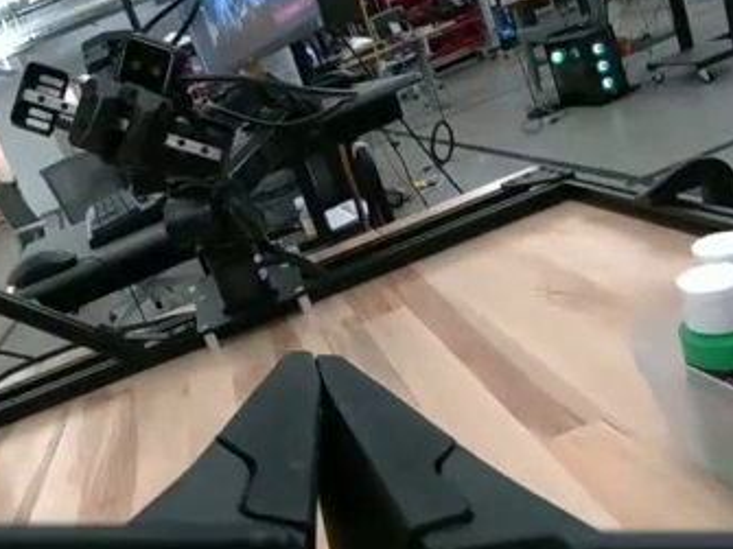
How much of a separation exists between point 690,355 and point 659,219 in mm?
349

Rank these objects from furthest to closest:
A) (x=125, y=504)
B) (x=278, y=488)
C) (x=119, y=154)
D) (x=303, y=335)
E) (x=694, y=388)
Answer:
(x=303, y=335) → (x=119, y=154) → (x=125, y=504) → (x=694, y=388) → (x=278, y=488)

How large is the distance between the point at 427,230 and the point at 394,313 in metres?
0.181

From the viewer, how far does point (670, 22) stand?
5595 mm

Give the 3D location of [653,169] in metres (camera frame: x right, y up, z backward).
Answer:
(1.294, 0.485, -3.512)

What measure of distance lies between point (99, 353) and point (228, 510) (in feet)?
2.522

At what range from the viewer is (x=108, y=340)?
732mm

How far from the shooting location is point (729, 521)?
0.344m

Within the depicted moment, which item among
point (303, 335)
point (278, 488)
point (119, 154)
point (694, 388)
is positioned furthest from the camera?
point (303, 335)

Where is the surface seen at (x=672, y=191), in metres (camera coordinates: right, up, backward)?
(0.263, 0.073, -0.669)

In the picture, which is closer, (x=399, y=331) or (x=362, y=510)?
(x=362, y=510)

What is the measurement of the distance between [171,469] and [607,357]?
31.8cm

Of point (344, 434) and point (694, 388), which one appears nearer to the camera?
point (344, 434)

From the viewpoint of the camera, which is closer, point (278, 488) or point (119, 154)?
point (278, 488)

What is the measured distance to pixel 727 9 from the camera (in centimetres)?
497.1

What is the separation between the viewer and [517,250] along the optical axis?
729 mm

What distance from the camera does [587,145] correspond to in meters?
4.215

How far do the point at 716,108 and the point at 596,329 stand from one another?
13.160 feet

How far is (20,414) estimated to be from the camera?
0.729 meters

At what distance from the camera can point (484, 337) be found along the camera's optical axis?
57.6cm

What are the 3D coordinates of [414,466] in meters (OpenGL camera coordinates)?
(0.004, -0.019, -0.071)

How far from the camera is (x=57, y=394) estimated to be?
73.6cm

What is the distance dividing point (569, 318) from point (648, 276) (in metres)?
0.075
